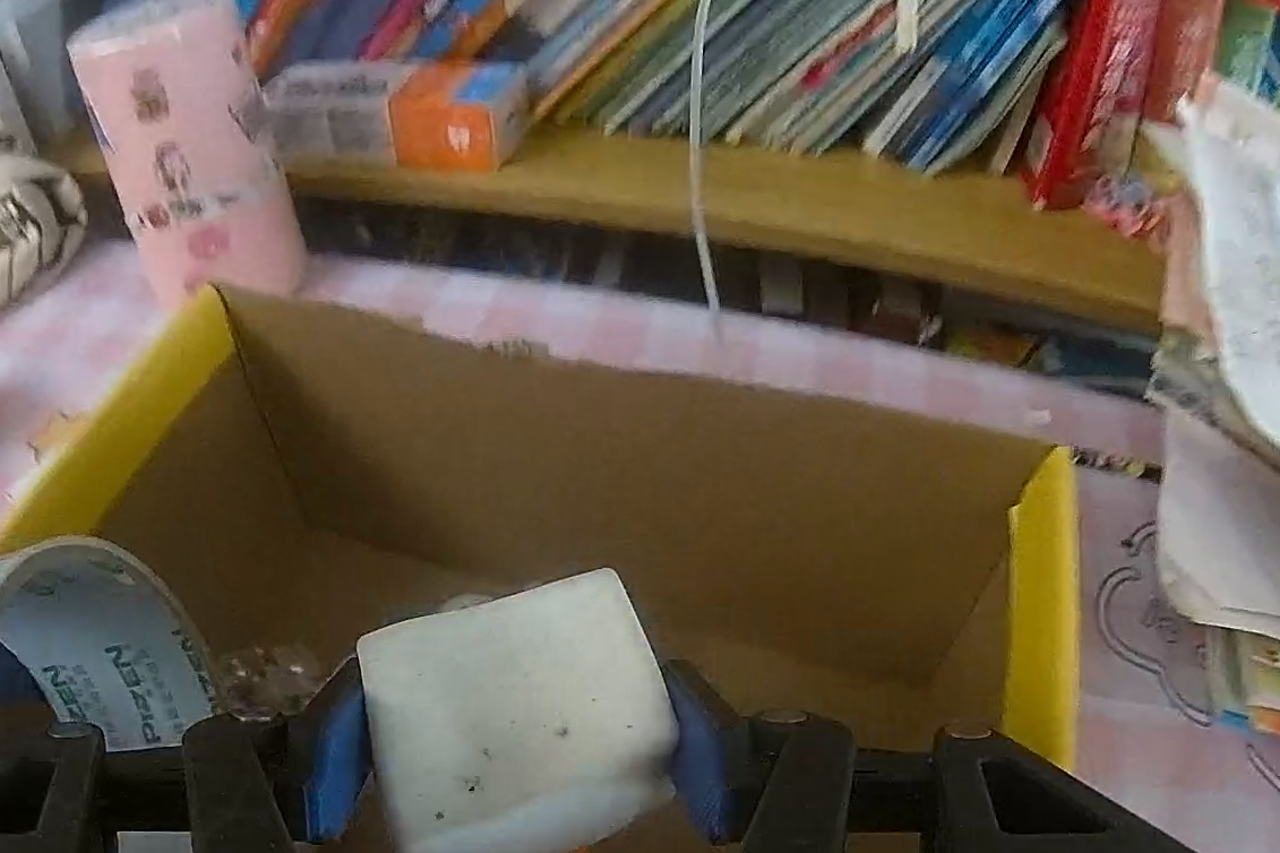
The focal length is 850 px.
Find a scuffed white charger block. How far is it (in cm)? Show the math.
Position in the image: (520, 716)
Edge pixels: (376, 767), (665, 690)
Size in the image = √((665 - 376)² + (767 - 690)²) = 299 px
Actual size ≈ 4.6 cm
Depth = focal length · actual size / size in the image = 850 · 4.6 / 299 = 13.1 cm
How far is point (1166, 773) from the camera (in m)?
0.22
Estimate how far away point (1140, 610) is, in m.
0.26
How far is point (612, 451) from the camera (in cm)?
22.5
